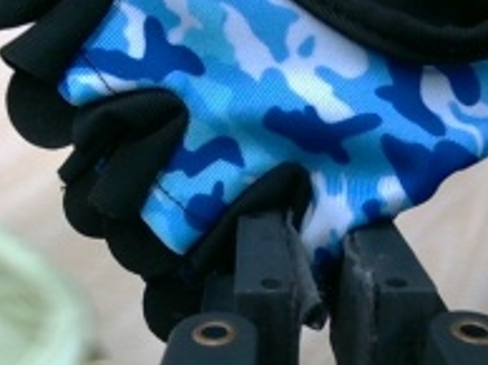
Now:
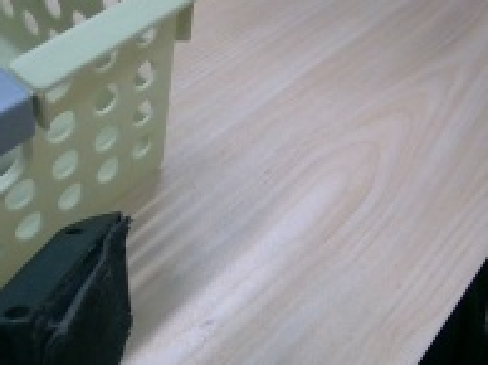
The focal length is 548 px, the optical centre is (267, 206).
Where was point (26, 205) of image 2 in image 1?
out of view
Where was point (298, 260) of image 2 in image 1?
out of view
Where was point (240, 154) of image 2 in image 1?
out of view
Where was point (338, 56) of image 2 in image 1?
hidden
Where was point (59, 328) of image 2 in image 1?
on the gripper
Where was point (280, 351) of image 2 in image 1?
out of view
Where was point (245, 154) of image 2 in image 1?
out of view
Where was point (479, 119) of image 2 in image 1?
out of view
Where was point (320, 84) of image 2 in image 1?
hidden
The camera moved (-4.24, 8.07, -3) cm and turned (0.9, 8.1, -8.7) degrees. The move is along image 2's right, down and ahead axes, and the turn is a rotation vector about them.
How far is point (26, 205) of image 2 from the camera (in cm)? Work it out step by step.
Same point in image 1: out of view, so can't triangulate
Estimated depth ~ 14.8 cm
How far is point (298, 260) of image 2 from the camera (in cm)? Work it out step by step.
Same point in image 1: out of view, so can't triangulate
Estimated depth ~ 19.2 cm
